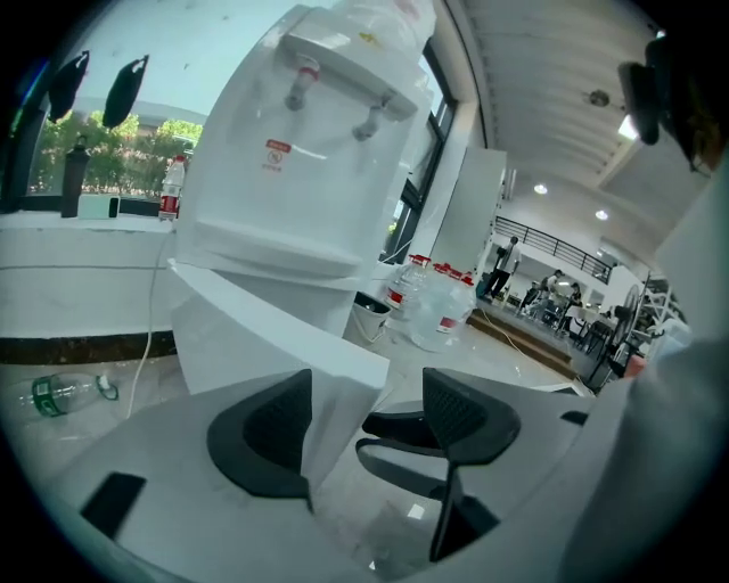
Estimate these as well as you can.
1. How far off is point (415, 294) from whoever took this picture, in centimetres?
104.4 centimetres.
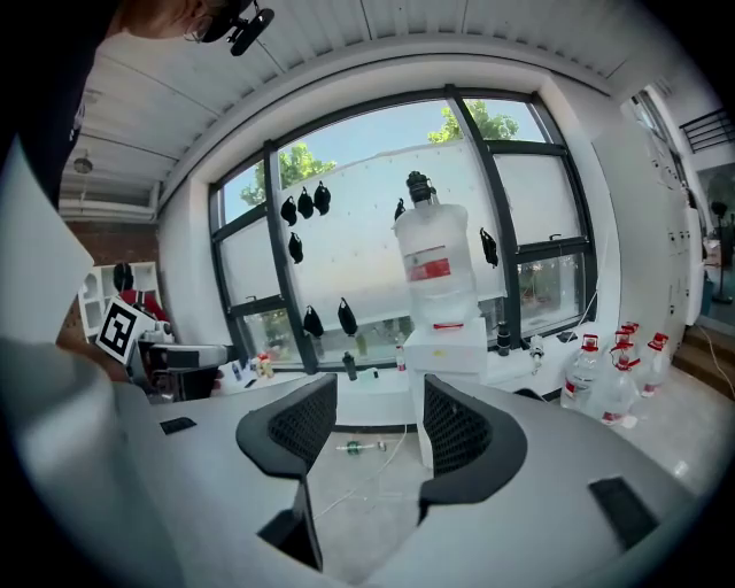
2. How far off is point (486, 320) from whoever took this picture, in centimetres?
117.3 centimetres.
